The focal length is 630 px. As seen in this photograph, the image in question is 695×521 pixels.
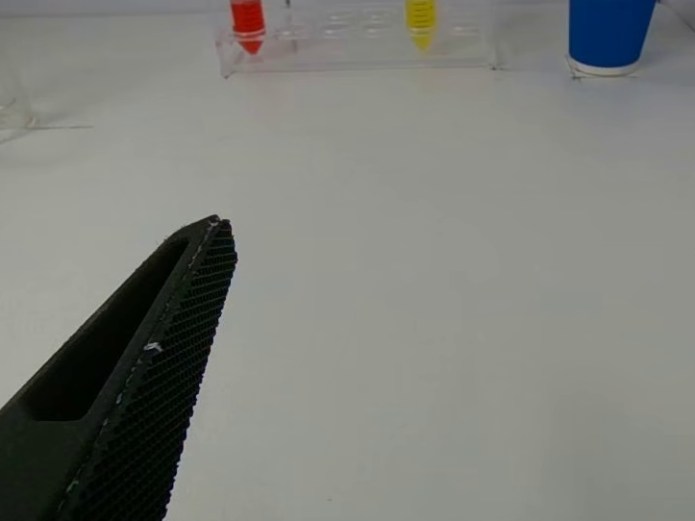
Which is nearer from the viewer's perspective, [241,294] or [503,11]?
[241,294]

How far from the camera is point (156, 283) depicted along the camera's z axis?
0.107 metres

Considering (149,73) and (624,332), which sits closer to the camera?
(624,332)

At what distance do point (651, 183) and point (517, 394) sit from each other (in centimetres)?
19.3

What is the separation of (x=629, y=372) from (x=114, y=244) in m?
0.285

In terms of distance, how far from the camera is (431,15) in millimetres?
507

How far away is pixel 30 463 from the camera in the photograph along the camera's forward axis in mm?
75

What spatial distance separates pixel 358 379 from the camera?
278 mm

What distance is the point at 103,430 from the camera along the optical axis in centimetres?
8.0

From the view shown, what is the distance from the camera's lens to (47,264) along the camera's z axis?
367 mm

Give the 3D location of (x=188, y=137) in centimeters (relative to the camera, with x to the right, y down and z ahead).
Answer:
(-11.4, -8.9, 47.1)

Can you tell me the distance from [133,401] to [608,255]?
294 mm

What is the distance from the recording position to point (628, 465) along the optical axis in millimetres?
229

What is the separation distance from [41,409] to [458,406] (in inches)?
7.84

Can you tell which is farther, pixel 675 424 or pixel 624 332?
pixel 624 332

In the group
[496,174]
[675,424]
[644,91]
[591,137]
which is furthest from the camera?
[644,91]

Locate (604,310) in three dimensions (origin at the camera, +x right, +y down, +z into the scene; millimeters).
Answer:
(125, 25, 293)

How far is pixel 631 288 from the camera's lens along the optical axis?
0.303m

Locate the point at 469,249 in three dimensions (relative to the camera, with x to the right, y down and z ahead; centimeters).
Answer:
(6.8, -0.6, 34.1)

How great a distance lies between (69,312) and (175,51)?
35.8cm

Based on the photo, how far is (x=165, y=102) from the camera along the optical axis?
523 mm

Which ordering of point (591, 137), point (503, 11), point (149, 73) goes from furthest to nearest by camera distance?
point (503, 11)
point (149, 73)
point (591, 137)

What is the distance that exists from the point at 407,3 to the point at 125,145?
0.799 feet
